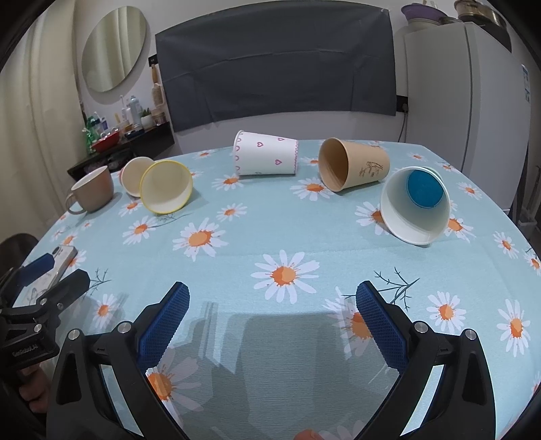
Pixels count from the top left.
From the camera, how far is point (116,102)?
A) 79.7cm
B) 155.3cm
A) 79.7cm
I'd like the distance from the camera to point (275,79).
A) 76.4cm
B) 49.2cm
A) 76.4cm
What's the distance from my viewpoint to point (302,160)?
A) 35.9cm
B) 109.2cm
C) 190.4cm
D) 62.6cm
A) 35.9cm
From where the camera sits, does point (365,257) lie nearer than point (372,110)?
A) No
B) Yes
B) Yes
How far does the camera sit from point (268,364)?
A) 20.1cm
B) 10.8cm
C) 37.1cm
B) 10.8cm
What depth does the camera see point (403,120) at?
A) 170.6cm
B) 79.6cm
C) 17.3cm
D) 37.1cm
B) 79.6cm
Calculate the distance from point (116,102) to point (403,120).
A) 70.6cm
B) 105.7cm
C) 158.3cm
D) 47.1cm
C) 158.3cm
